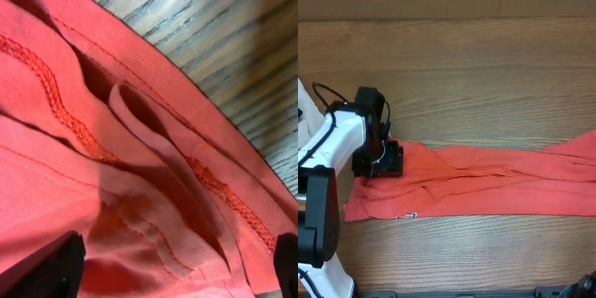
Question: How far is the stitched hem located at column 25, row 61 laterally from where the fingertips are, in cm?
Answer: 5.7 centimetres left.

Question: Tool tip moves 6.4 centimetres along its heading. Still short of the stitched hem located at column 25, row 61 afterwards? True or false?
Answer: False.

Question: Tell me whether the stitched hem located at column 25, row 61 is above or below the gripper axis in the wrist view, and how far. Give it in cm.
Answer: 5.9 centimetres up.

